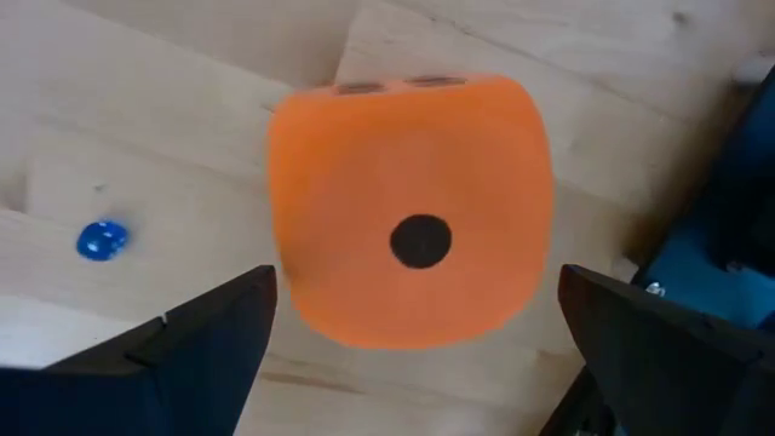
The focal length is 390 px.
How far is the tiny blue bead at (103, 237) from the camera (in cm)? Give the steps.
True span ≈ 1.9 cm
Endpoints: (103, 219), (103, 260)
Span in the image = 260 - 219 = 41 px
Distance from the camera = focal length × true span / span in the image = 390 × 1.9 / 41 = 18.1 cm
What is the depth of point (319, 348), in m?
0.215
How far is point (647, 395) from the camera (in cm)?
7.6
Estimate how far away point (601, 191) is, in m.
0.192
